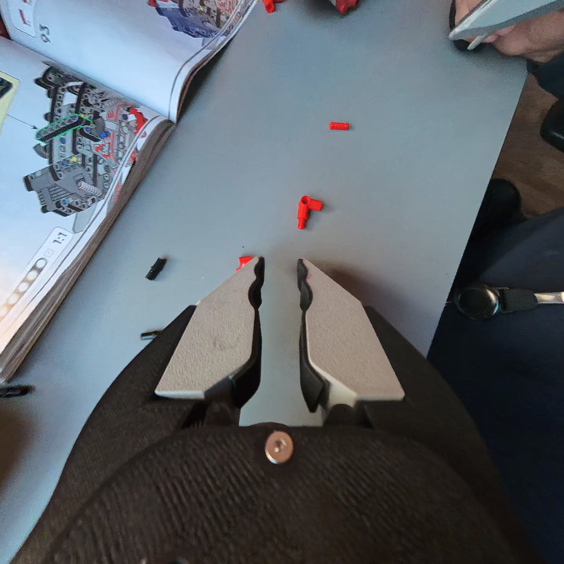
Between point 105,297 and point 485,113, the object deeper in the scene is point 485,113.
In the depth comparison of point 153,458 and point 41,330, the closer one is point 153,458.
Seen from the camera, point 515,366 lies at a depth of 6.6 in.
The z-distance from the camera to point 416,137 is 7.6 in.
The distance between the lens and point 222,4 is 7.6 in.
